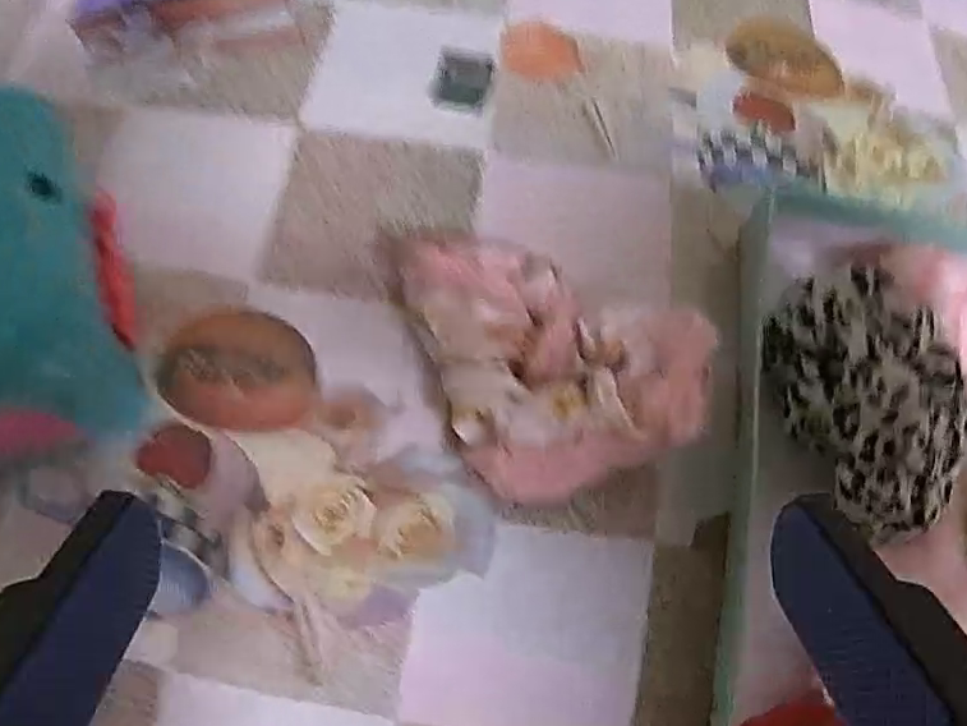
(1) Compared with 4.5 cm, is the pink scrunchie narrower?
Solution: Nope
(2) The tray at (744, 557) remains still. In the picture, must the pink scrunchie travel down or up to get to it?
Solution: down
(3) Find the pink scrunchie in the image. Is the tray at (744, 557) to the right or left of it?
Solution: right
